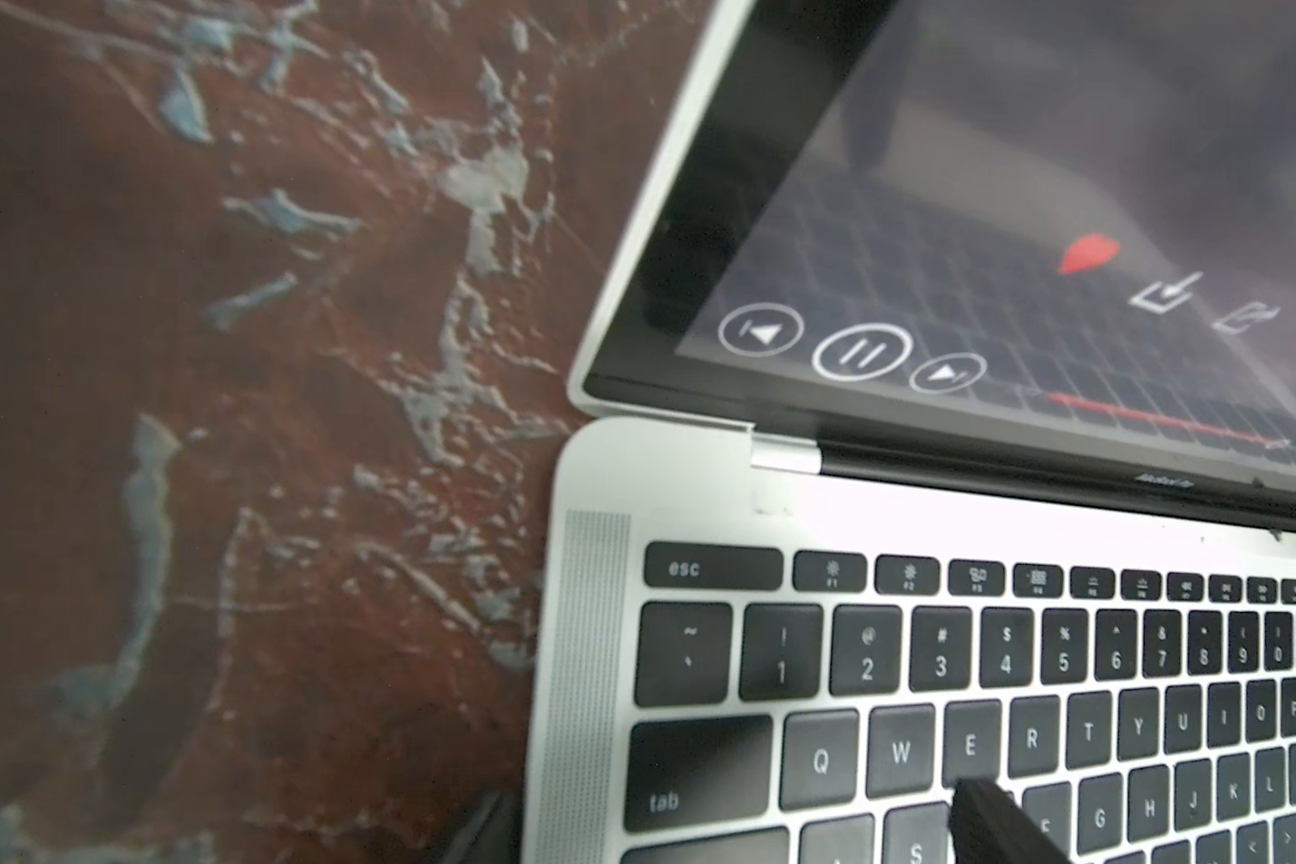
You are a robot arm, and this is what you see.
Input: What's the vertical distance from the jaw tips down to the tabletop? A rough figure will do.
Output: ~2 cm.
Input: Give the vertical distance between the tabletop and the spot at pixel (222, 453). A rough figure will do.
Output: ~0 cm.
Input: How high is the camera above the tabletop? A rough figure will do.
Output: ~11 cm.
